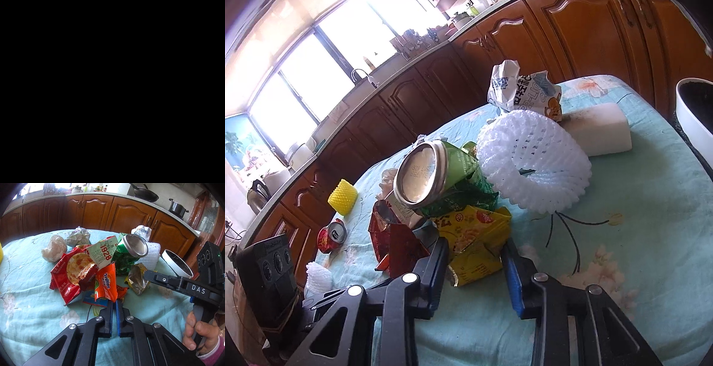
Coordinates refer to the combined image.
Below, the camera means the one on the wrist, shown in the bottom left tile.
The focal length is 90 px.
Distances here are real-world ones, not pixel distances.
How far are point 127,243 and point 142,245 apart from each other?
0.038 meters

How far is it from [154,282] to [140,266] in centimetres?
4.4

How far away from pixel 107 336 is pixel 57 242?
18.6cm

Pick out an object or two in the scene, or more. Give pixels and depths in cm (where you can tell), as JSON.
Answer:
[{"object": "red snack bag", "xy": [70, 274], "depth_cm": 12.1}, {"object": "crushed green can", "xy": [129, 250], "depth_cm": 13.1}, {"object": "white bowl", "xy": [177, 263]}, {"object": "orange Ovaltine wrapper", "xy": [106, 284], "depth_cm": 12.4}, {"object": "teal floral tablecloth", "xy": [28, 281]}]

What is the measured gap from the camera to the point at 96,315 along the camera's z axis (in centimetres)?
11.7

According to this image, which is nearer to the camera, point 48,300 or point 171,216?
point 48,300

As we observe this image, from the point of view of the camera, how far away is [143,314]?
137 mm

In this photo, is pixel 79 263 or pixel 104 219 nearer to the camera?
pixel 79 263

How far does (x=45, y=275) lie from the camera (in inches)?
5.23

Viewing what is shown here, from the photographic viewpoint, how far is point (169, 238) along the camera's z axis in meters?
0.637

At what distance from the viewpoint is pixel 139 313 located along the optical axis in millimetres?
136

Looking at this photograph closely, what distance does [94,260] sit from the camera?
145 mm

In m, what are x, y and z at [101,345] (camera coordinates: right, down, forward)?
(-0.016, 0.087, 0.091)

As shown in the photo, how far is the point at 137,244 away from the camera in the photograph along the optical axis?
14.6 centimetres

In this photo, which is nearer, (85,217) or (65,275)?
(65,275)

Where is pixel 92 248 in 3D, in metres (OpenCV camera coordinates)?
(-0.038, -0.055, 0.142)

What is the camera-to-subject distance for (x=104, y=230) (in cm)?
89.5

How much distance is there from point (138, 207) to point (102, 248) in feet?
2.598
